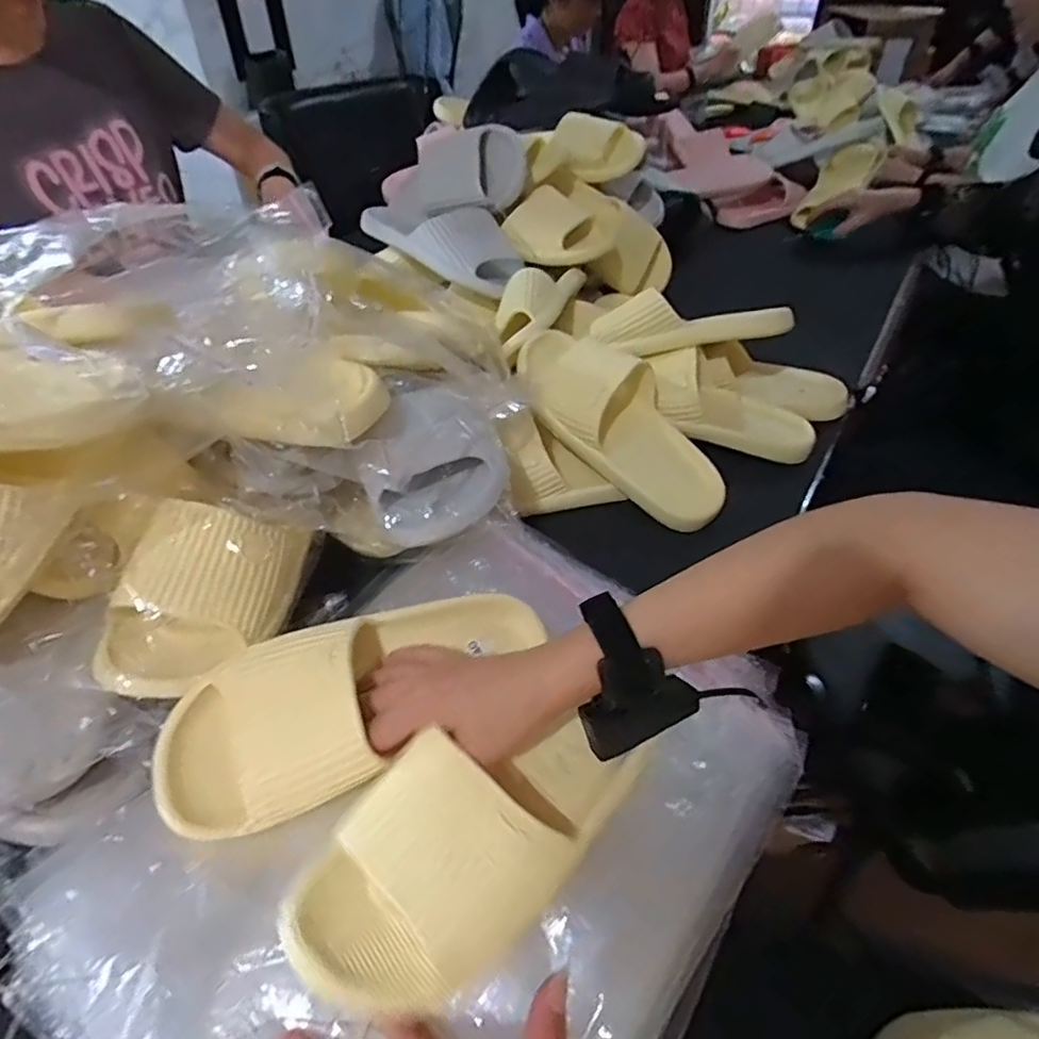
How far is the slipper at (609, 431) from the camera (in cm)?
62.6
